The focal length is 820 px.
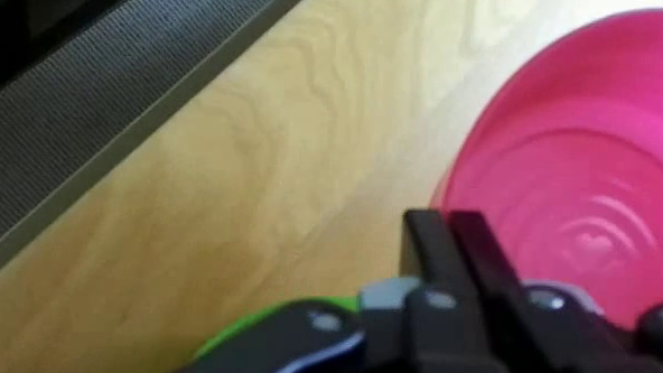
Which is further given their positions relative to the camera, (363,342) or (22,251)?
(22,251)

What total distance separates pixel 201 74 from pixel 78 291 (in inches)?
3.98

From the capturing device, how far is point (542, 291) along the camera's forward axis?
13.1cm

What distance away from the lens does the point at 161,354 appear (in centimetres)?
28.5

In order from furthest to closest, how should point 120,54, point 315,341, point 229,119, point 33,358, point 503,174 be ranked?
point 120,54 > point 229,119 > point 33,358 > point 503,174 > point 315,341

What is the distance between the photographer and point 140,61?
1.053m

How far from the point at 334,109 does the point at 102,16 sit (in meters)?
0.723

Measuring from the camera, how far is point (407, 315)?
12.4 centimetres

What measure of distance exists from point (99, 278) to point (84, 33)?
32.36 inches

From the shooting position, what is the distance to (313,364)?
11.1 centimetres

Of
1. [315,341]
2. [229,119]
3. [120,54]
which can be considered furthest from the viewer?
[120,54]

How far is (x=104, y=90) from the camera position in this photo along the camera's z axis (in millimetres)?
1036

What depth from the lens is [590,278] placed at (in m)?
0.217

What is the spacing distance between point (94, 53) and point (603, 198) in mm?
916

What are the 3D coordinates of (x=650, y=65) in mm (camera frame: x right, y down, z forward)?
(77, -30, 204)

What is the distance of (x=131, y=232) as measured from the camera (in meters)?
0.285

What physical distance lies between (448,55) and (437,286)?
0.701ft

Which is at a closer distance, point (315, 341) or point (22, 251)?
point (315, 341)

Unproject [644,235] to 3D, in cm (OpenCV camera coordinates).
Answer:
(8.1, 1.3, 21.8)

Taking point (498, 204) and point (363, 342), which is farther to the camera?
point (498, 204)

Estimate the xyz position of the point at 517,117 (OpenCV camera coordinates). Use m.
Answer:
(0.046, -0.017, 0.204)

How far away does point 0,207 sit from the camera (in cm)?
99.1
